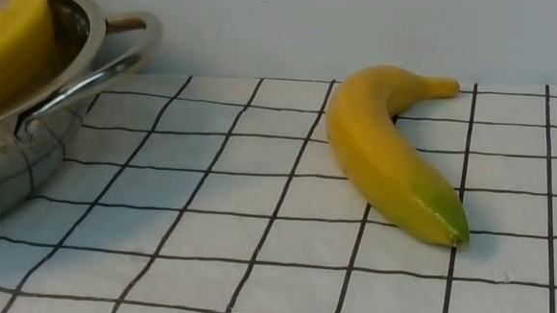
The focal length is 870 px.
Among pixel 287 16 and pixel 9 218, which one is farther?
pixel 287 16

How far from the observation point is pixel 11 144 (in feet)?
1.466

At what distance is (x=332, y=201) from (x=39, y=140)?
0.497 feet

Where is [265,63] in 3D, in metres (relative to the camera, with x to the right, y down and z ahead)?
(-0.008, -0.063, 0.602)

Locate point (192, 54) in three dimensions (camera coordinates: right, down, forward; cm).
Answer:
(-5.7, -6.9, 61.0)

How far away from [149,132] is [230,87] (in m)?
0.075

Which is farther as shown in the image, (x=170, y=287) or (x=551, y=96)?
(x=551, y=96)

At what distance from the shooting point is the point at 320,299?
15.75 inches

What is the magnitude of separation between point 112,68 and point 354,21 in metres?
0.174

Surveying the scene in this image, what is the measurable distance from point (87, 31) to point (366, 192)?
0.567 feet

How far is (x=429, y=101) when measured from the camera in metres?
0.566

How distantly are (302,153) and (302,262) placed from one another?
109 millimetres

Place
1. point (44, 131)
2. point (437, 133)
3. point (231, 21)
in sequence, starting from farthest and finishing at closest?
1. point (231, 21)
2. point (437, 133)
3. point (44, 131)

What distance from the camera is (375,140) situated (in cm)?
44.7

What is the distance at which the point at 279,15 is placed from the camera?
22.75 inches

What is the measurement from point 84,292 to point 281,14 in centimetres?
23.8

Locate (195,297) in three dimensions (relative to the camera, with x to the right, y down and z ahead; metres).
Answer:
(-0.038, 0.065, 0.411)

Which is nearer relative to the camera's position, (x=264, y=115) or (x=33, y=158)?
(x=33, y=158)

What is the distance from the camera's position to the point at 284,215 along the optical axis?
46.3cm

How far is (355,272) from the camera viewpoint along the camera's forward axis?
41.5 centimetres

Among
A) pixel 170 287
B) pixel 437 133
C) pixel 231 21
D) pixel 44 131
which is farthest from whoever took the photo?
pixel 231 21

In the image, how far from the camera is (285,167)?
50.5 cm

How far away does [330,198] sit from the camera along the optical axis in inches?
18.65
